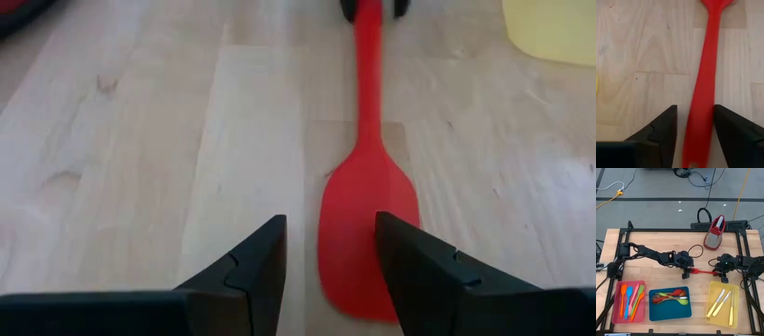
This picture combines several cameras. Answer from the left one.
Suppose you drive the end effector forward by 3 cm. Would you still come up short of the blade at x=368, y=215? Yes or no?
no

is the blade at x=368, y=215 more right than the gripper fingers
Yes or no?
yes

